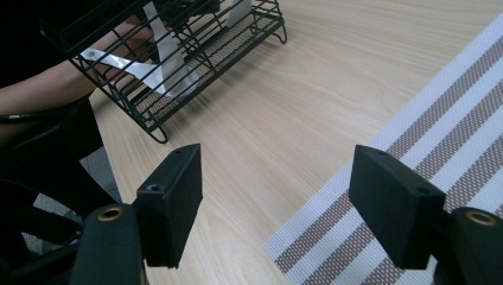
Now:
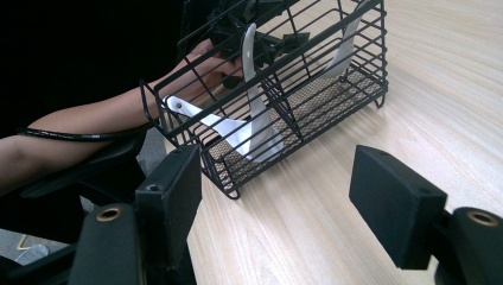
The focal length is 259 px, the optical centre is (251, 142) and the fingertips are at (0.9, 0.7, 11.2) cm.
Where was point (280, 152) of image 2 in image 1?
[195, 84]
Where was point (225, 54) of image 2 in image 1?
[141, 18]
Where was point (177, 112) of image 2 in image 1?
[90, 60]
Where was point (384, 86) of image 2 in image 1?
[280, 17]
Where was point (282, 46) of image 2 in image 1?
[194, 5]
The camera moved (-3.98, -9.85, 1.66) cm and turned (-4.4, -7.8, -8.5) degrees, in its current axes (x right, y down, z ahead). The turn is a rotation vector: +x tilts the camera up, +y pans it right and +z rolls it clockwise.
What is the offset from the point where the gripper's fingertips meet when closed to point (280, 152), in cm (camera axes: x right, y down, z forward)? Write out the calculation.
Match in image 1: (195, 84)
Lens distortion: small
Corrected for the turn = (195, 84) rotated by (4.4, 7.8, 8.5) degrees = (241, 59)
Shift in y = 59 − 152 = -93 px
Pixels from centre = 59 − 142 = -83 px
Depth = (focal length × move down − pixels from centre × move ahead) / shift = (259 × (-9.85) − (-83) × 1.66) / (-93) = (-2551.15 − (-137.78)) / (-93) = -2413.37 / (-93) = 26.0 cm
Right of the camera = (x − centre x) × depth / focal length = (280 − 251) × 26.0 / 259 = 2.9 cm
Down from the camera = (y − centre y) × depth / focal length = (152 − 142) × 26.0 / 259 = 1.0 cm
From the fingertips = (right, down, depth) − fingertips = (2.9, 1.0, 26.0) − (0.9, 0.7, 11.2) = (2.0, 0.3, 14.8) cm
Would closing now pinch that exact spot? no
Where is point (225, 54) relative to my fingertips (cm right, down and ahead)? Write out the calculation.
Match in image 1: (141, 18)
Lens distortion: small
Corrected for the turn = (141, 18) rotated by (4.4, 7.8, 8.5) degrees = (197, -14)
Shift in y = -14 − 54 = -68 px
Pixels from centre = -14 − 142 = -156 px
Depth = (focal length × move down − pixels from centre × move ahead) / shift = (259 × (-9.85) − (-156) × 1.66) / (-68) = (-2551.15 − (-258.96)) / (-68) = -2292.19 / (-68) = 33.7 cm
Right of the camera = (x − centre x) × depth / focal length = (225 − 251) × 33.7 / 259 = -3.4 cm
Down from the camera = (y − centre y) × depth / focal length = (54 − 142) × 33.7 / 259 = -11.5 cm
From the fingertips = (right, down, depth) − fingertips = (-3.4, -11.5, 33.7) − (0.9, 0.7, 11.2) = (-4.3, -12.2, 22.5) cm
Would closing now pinch that exact spot? no
